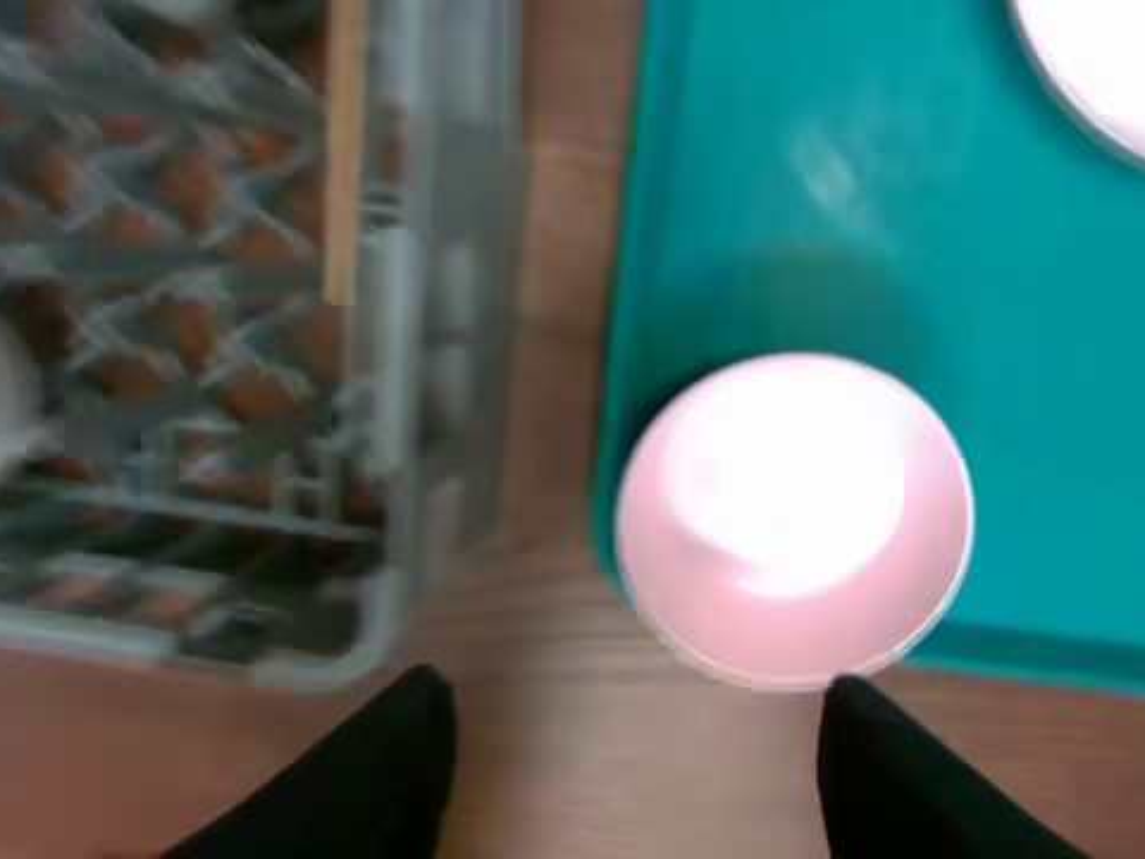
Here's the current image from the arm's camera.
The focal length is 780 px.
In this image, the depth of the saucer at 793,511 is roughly 29.8 centimetres.
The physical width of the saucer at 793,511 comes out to 12.1 centimetres.
